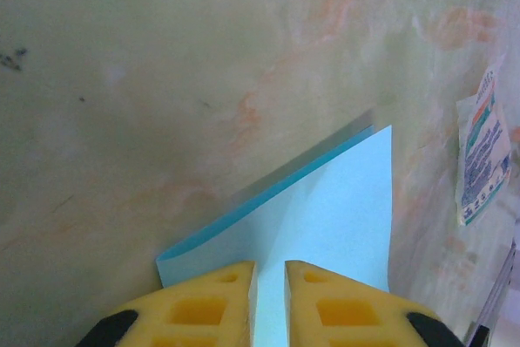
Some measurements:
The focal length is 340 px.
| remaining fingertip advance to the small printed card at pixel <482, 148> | 16 cm |
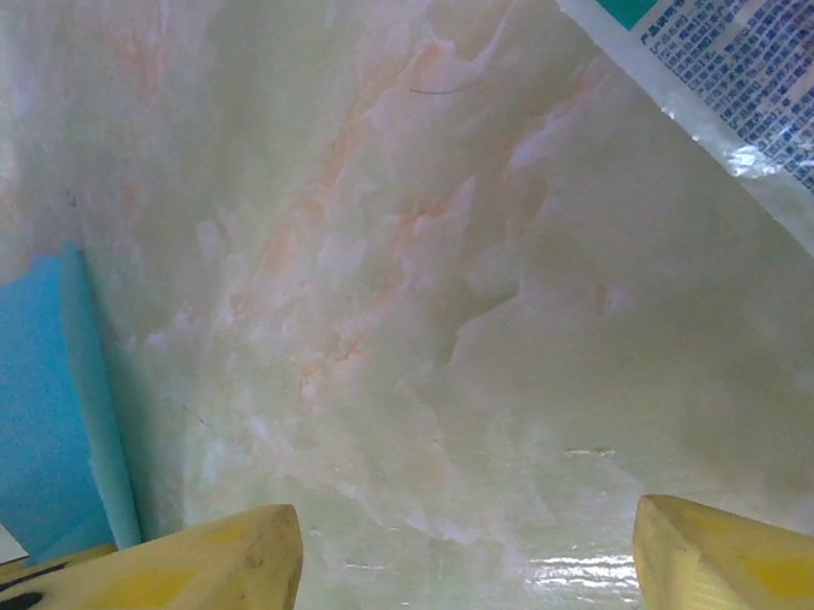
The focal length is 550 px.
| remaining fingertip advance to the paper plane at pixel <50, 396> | 15 cm |
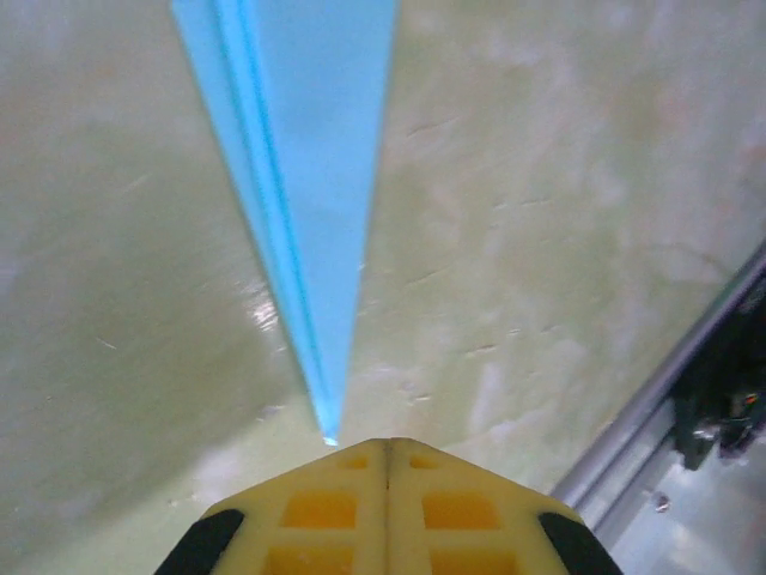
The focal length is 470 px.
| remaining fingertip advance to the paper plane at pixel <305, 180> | 3 cm |
